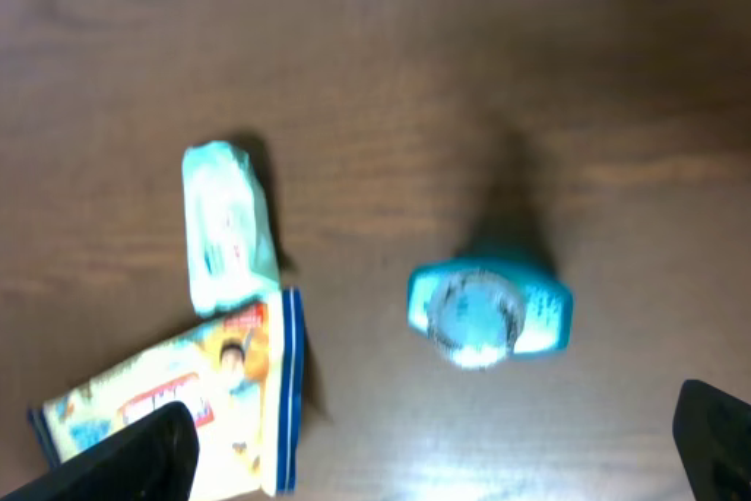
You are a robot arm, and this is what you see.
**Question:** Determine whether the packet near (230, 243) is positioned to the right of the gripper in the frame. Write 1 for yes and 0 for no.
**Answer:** 0

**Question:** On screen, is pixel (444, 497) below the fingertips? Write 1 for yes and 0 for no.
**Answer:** 1.

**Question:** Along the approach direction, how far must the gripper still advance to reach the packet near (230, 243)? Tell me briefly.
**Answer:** Something like 22.9 cm.

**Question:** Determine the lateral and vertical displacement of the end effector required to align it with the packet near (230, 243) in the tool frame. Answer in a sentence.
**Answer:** You'd move 13.4 cm left and 5.3 cm down.

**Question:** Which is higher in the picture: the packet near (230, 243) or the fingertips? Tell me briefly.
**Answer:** The packet near (230, 243) is higher in the picture.

